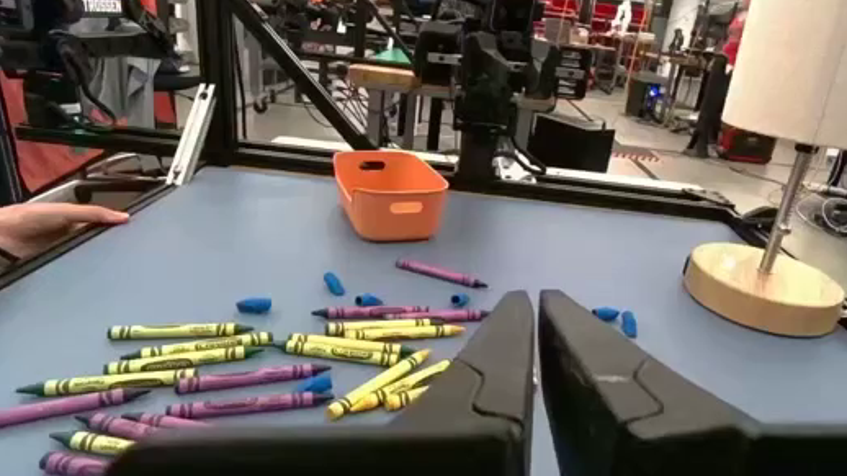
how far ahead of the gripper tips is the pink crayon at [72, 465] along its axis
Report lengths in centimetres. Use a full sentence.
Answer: The remaining forward travel before the fingers are even with the pink crayon at [72, 465] is 10.4 centimetres.
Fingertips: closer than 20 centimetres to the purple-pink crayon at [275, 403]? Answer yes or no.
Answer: no
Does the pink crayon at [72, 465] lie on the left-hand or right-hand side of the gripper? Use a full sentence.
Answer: To center on the pink crayon at [72, 465], the arm must translate left.
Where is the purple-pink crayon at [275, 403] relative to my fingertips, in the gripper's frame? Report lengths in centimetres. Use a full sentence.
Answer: In the gripper's own frame, the offset from the fingertips to the purple-pink crayon at [275, 403] is 13.4 centimetres left, 15.0 centimetres down and 16.3 centimetres forward.
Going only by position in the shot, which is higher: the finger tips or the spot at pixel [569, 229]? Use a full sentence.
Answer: In the shot, the spot at pixel [569, 229] appears higher than the finger tips.
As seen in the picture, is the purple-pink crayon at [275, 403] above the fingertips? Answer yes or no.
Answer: No.
